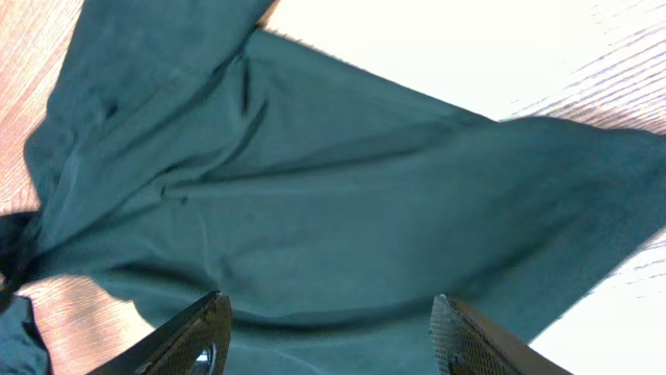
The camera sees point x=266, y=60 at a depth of 286 mm.
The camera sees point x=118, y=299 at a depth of 432 mm.
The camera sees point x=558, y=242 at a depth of 230 mm.
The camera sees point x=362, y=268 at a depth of 292 mm.
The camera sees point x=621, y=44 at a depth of 195 mm.
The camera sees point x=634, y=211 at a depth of 210 mm.
